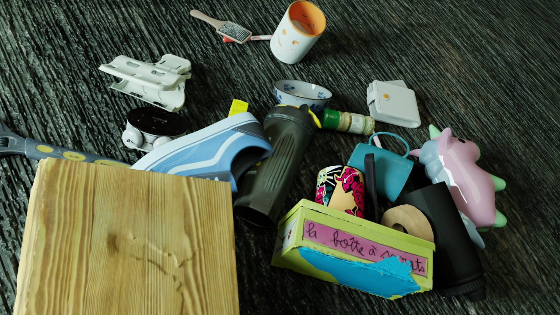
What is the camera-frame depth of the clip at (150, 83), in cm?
69.1
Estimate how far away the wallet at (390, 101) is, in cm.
86.7
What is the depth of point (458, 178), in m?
0.70
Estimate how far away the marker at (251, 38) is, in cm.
85.0
